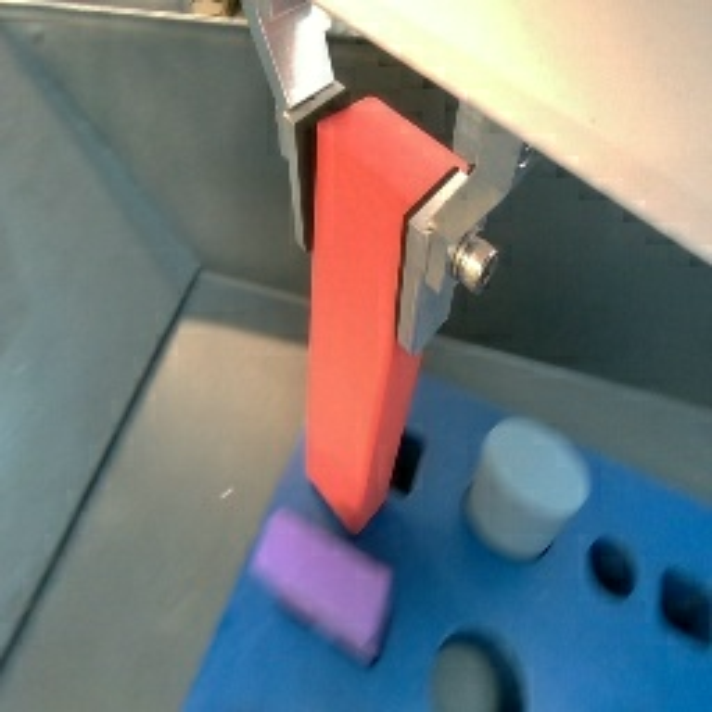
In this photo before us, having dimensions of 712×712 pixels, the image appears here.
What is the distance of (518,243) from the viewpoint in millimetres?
280

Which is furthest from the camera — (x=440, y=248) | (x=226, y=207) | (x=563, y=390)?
(x=226, y=207)

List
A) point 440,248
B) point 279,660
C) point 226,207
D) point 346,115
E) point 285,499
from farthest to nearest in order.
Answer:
point 226,207, point 285,499, point 279,660, point 346,115, point 440,248

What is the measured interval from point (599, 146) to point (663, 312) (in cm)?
25.7

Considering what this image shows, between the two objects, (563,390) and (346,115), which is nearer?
(346,115)

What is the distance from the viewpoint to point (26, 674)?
257 mm

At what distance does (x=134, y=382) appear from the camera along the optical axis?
33.3 cm

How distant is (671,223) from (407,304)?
0.066 meters

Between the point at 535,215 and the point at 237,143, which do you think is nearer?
the point at 535,215

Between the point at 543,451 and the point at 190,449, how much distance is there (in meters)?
0.235

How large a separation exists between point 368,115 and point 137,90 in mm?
264

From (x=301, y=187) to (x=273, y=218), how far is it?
0.681ft

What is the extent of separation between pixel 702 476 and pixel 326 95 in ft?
0.986

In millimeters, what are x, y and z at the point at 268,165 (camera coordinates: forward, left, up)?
(311, 57, 103)

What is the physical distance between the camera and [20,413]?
286 mm

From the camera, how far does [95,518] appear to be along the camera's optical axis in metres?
0.295

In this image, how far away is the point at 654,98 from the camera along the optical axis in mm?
62

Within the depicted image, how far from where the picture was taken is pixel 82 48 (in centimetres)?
31.1

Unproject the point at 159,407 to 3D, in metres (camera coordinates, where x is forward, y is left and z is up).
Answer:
(0.328, 0.142, -0.029)

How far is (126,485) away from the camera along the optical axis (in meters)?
0.303

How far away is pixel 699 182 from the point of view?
0.204ft

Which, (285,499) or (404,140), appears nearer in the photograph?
(404,140)

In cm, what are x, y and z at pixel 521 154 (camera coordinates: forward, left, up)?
(9.2, -3.7, 3.2)
